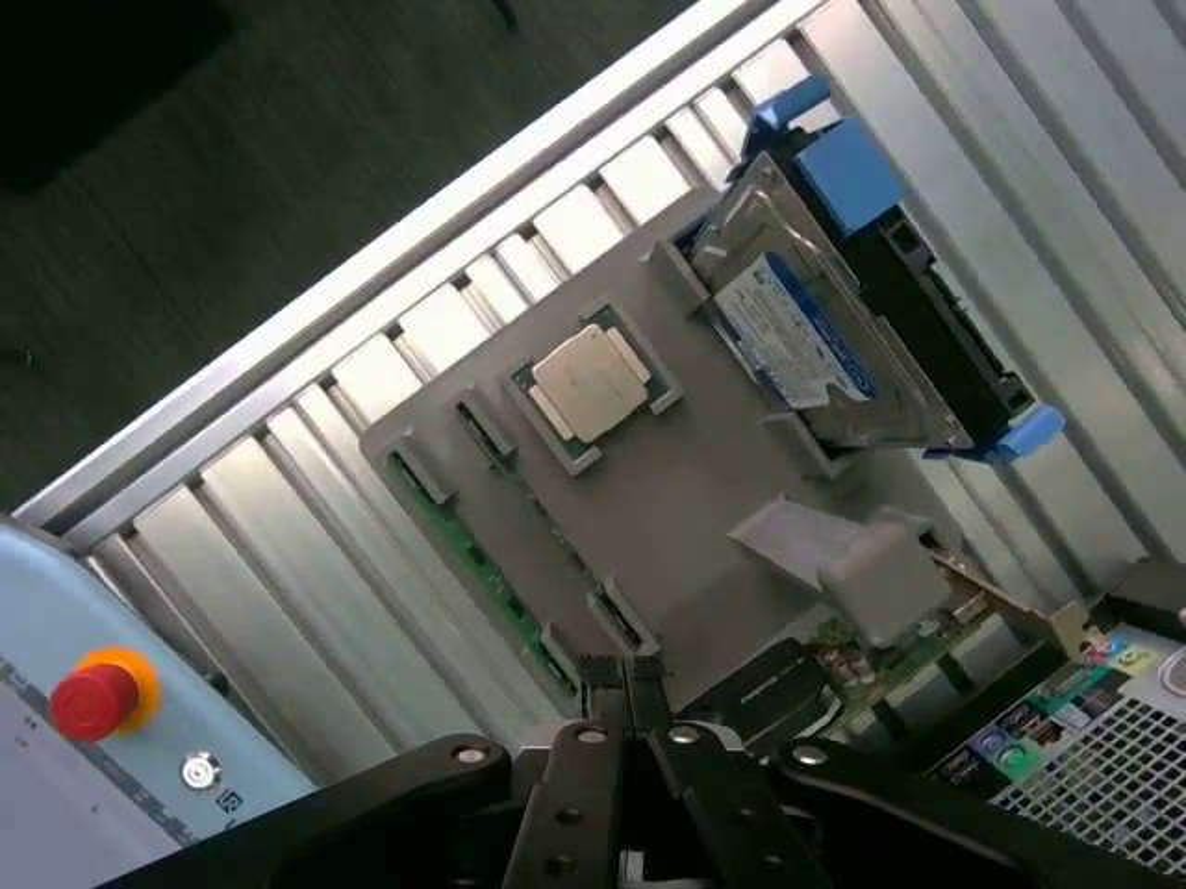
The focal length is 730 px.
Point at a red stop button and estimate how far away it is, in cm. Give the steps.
Location: (97, 695)
Edge pixels: (68, 676), (117, 724)
Apparent size = sqrt((117 - 68)^2 + (724 - 676)^2) = 69 px
Real size ≈ 2.7 cm
Depth = focal length * real size / apparent size = 730 * 2.7 / 69 = 28.6 cm
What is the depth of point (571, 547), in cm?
34.2
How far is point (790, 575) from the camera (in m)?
0.267
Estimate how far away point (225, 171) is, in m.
1.177
